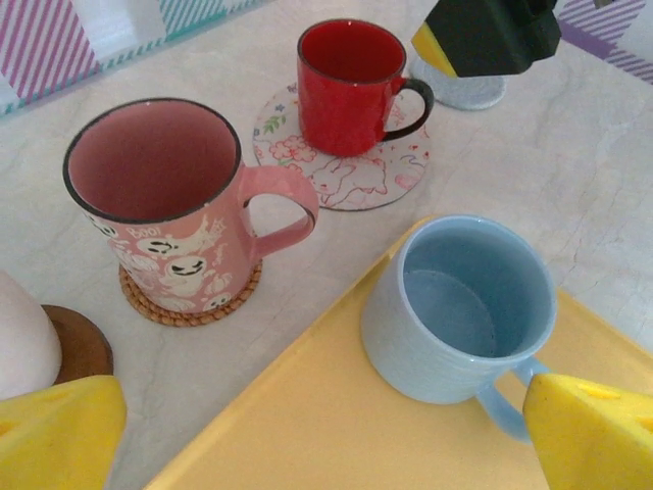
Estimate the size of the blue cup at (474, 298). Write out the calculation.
Physical span ≈ 12.0 cm
Endpoints: (434, 403), (502, 226)
Span in pixels = √((502 − 434)² + (403 − 226)²) = 190 px
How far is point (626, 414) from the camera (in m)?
0.070
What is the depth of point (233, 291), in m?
0.278
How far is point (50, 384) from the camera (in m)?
0.246
